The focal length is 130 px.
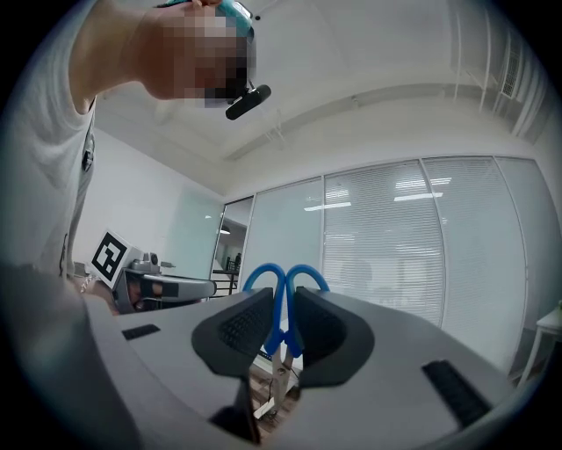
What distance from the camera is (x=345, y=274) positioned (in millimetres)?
1050

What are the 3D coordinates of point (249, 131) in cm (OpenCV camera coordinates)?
(-53.8, -154.8, 193.3)

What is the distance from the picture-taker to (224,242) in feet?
7.57

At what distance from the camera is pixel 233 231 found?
7.371 feet

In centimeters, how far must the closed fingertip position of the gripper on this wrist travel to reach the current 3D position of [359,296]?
118.1

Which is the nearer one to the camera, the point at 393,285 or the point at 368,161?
the point at 393,285

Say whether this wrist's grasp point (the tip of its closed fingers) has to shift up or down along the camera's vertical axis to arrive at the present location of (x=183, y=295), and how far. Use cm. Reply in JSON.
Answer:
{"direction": "down", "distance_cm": 4.5}

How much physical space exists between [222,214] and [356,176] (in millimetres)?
2263

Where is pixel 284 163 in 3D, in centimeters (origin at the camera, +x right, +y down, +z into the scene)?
(4.4, -87.1, 183.5)

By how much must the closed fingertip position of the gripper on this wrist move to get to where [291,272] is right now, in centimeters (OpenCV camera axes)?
(1.5, -1.3, -0.3)

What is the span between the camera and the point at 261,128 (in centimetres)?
185.6

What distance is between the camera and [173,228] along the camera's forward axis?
1678 millimetres

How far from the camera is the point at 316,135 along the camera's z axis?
1.68 metres

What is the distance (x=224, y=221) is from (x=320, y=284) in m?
2.58

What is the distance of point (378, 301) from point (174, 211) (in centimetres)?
268.8

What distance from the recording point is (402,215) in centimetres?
90.3

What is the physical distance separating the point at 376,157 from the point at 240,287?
2.23 m

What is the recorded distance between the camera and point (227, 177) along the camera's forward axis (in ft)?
8.41

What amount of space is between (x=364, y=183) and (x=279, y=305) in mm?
1435

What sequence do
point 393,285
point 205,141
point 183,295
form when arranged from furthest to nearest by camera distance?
1. point 205,141
2. point 393,285
3. point 183,295

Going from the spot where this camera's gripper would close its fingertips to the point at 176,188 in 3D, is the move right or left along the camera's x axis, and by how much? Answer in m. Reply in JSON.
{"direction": "left", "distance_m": 1.642}

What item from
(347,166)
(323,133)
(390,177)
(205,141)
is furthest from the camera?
(205,141)

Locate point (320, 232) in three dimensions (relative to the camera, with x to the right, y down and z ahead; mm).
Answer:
(385, 87, 1276)

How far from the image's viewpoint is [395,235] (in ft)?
2.97

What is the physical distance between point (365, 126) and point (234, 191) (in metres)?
2.30

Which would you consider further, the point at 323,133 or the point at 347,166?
the point at 323,133
